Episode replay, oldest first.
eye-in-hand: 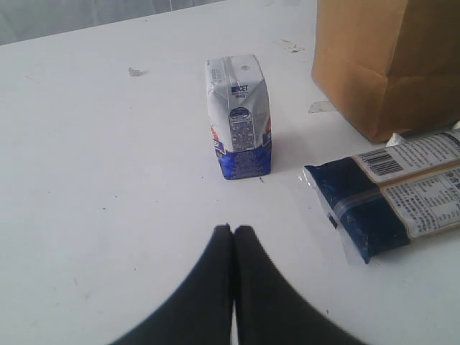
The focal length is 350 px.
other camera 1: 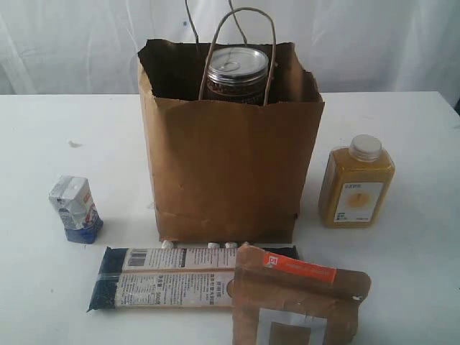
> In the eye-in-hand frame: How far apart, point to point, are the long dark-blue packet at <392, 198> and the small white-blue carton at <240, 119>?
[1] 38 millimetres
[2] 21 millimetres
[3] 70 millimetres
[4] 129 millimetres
4
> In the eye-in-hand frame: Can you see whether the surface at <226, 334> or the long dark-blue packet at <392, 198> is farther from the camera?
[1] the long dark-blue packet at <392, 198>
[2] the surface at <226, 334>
1
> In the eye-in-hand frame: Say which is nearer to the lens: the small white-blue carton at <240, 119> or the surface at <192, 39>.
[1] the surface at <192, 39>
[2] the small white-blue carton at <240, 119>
2
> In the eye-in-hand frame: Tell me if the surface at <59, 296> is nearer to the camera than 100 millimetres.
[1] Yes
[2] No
2
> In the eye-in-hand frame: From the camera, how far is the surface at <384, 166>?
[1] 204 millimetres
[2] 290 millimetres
2
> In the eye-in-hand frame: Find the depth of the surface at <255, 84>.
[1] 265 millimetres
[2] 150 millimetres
1
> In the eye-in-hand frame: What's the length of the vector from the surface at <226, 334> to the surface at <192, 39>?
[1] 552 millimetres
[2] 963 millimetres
1
